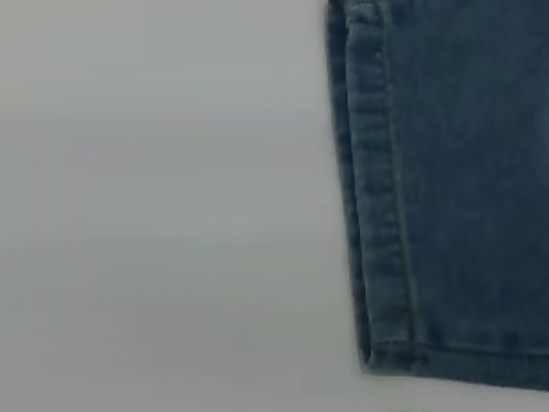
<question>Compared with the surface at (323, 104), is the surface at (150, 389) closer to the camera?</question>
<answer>Yes.</answer>
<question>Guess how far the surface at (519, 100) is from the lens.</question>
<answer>About 0.502 m.</answer>
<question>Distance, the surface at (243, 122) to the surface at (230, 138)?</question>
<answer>About 0.011 m.</answer>
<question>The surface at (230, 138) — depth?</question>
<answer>About 0.498 m.</answer>
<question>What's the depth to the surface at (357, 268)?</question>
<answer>About 0.461 m.</answer>
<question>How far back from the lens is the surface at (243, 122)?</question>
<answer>About 0.503 m.</answer>
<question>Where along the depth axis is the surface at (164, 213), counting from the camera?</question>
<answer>About 0.476 m.</answer>
